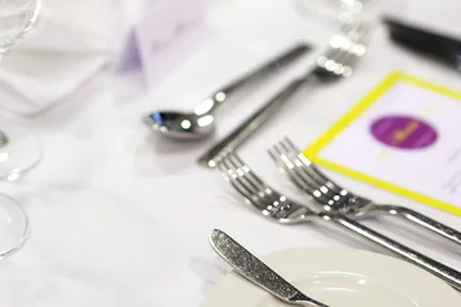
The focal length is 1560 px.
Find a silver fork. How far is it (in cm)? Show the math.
Location: (319, 73)
Opposite edges: (200, 163), (369, 30)
Span in pixels = sqrt((369 - 200)^2 + (163 - 30)^2) = 215 px
Real span ≈ 13.4 cm
Distance from the camera = focal length * real span / span in pixels = 1560 * 13.4 / 215 = 97.2 cm
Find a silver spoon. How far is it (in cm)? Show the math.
Location: (213, 102)
Opposite edges: (158, 134), (310, 45)
Span in pixels = sqrt((310 - 158)^2 + (134 - 45)^2) = 176 px
Real span ≈ 9.9 cm
Distance from the camera = focal length * real span / span in pixels = 1560 * 9.9 / 176 = 87.8 cm
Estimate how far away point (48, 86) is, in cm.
91.5
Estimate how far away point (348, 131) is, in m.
0.904
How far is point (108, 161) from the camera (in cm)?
86.9
